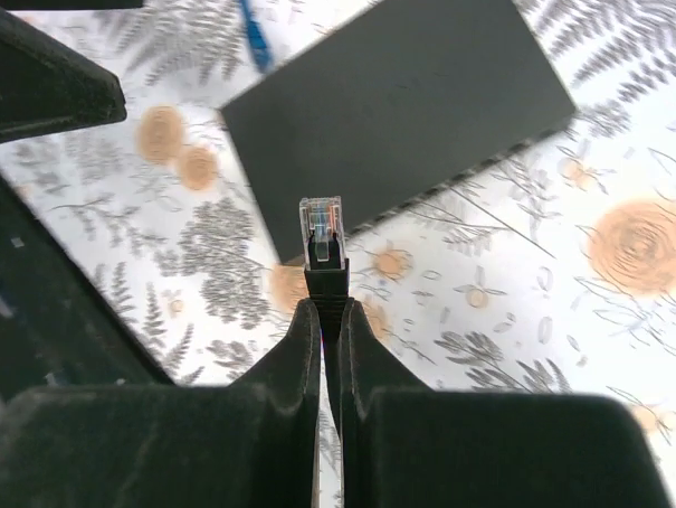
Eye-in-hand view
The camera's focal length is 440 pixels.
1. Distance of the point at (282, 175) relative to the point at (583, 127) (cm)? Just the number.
15.2
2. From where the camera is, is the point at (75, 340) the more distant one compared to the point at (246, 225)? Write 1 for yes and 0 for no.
1
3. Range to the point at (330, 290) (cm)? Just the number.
13.7
